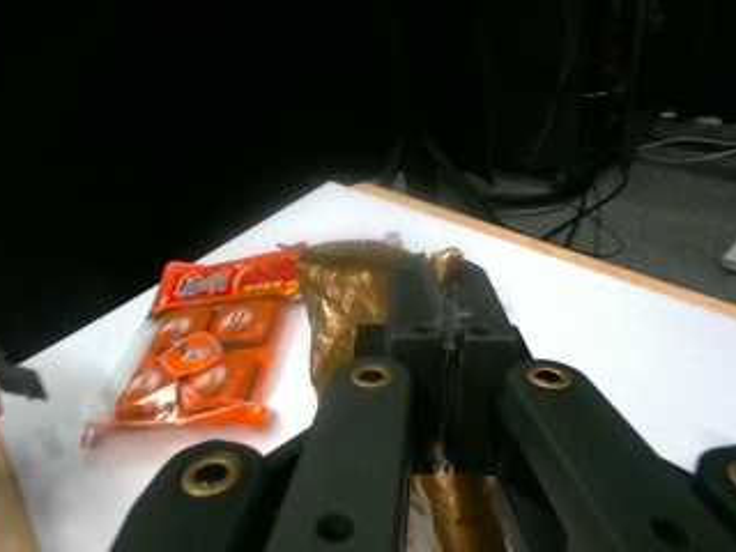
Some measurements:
**Question:** What's the range from the camera to the spot at x=139, y=346?
**Answer:** Depth: 0.523 m.

**Question:** Where in the image do you see the orange packet, and how far from the camera (in metres)? If something is missing from the image, reply 'missing'.
**Answer:** x=198, y=346, 0.490 m

**Question:** What's the straight distance from the spot at x=479, y=399 over to the spot at x=585, y=102?
**Answer:** Just about 1.738 m.

